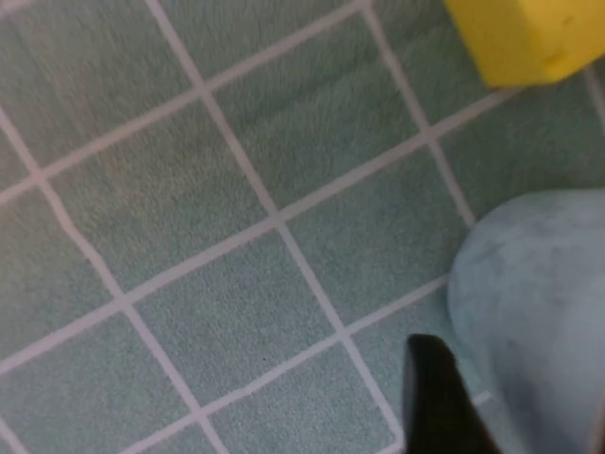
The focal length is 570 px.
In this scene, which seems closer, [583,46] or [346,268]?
[583,46]

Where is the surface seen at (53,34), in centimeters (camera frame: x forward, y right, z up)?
(15.1, -6.5, 5.2)

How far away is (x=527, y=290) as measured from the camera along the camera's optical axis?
0.399 ft

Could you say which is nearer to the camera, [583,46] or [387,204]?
[583,46]

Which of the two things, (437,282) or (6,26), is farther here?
(437,282)

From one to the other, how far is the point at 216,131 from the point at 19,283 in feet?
0.223

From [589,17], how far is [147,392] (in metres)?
0.149

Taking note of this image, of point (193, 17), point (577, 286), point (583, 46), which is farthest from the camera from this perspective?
point (193, 17)

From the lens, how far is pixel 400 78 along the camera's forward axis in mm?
163

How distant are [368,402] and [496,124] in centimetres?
9.1

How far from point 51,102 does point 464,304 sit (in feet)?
0.399

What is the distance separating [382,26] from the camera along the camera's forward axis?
0.527 ft

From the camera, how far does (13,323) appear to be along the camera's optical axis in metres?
0.160

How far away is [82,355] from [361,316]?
8.0 cm

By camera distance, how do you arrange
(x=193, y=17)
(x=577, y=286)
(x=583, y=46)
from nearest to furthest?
(x=577, y=286) → (x=583, y=46) → (x=193, y=17)

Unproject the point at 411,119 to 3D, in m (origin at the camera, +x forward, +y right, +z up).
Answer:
(0.165, 0.031, 0.033)

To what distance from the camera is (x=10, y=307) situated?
15.9 cm

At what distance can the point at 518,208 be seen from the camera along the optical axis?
6.17 inches

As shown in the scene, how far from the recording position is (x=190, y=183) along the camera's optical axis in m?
0.160

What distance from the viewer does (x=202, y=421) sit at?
0.170m

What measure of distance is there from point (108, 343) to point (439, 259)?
0.099 m

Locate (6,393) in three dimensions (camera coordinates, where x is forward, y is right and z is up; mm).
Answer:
(162, -84, -45)

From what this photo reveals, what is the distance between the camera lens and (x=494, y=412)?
181mm
